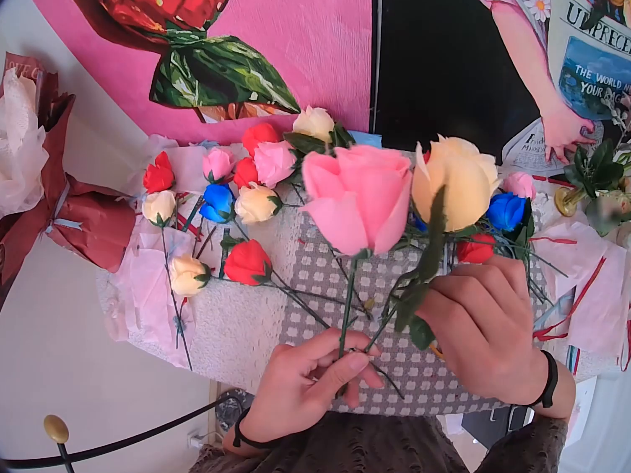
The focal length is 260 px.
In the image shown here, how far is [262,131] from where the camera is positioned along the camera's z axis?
0.342 metres

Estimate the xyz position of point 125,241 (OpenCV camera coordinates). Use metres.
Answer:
(-0.369, 0.011, 0.401)

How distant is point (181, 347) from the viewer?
32.8cm

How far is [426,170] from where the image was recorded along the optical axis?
5.29 inches

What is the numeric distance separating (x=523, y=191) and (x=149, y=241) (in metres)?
0.607

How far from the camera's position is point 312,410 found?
0.547 feet

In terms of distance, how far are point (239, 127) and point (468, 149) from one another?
1.219 ft

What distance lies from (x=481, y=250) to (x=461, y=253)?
0.030 m

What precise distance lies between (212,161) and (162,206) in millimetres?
111

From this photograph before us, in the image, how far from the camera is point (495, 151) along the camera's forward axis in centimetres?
35.2

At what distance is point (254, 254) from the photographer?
31.5cm

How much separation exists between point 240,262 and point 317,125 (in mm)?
192

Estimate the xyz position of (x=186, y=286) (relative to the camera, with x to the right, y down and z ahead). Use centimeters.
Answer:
(-18.1, 7.1, 32.5)

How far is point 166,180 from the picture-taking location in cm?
38.4

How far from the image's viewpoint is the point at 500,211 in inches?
11.45

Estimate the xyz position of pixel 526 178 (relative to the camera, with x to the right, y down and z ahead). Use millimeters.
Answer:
(326, -89, 292)

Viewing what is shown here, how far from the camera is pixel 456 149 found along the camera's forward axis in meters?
0.122

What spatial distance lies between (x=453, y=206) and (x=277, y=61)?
26.2cm
